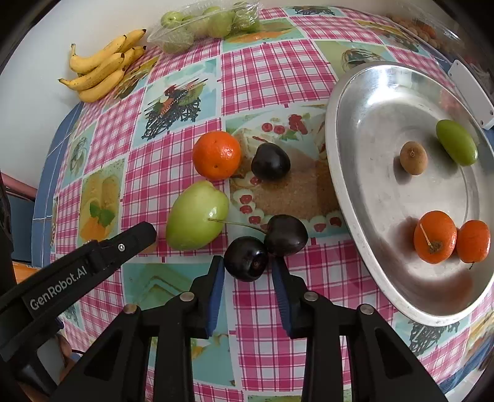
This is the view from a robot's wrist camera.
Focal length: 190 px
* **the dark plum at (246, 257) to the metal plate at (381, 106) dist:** 7.2 in
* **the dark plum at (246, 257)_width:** 1.1 in
